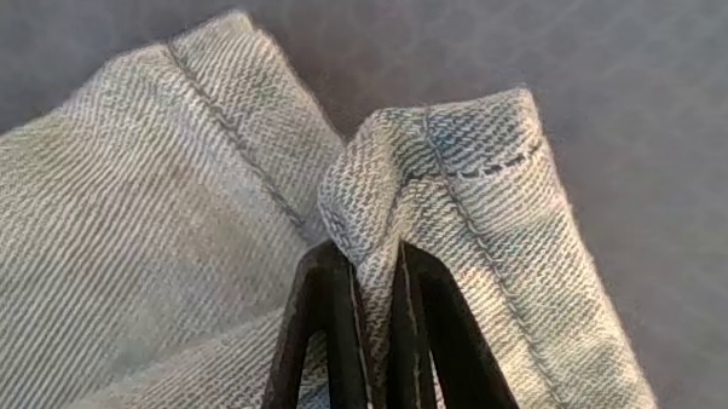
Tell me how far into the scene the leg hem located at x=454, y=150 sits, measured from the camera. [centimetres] 13.3 cm
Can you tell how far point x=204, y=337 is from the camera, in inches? 5.0 in
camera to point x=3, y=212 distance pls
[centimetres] 12.2 cm
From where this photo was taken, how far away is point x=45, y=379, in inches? 4.8 in
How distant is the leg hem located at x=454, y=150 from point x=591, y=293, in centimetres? 3.6 cm
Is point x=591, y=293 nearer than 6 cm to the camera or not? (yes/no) No
